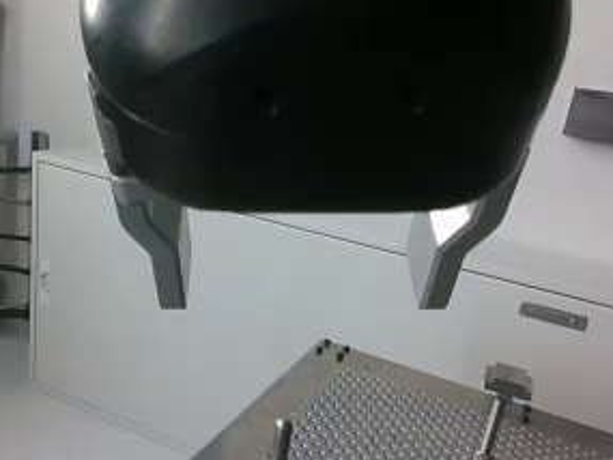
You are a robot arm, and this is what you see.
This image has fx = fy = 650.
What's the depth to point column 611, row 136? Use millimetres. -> The camera is 1384mm from point column 611, row 136.
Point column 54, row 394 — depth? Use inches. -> The camera is 72.5in from point column 54, row 394.
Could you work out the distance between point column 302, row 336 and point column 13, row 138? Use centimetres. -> Around 114.1cm.
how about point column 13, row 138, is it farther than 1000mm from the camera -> Yes
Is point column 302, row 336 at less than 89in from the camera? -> Yes
